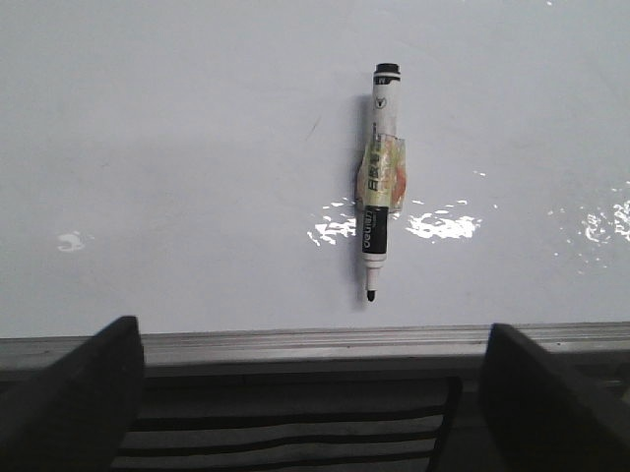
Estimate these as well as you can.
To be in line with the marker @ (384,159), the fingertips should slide 4.1 cm to the right.
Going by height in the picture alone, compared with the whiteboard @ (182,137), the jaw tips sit lower.
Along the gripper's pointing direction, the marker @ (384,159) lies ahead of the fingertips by 16.6 cm.
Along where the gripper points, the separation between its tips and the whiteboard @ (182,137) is 19.2 cm.
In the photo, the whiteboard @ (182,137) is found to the left of the gripper.
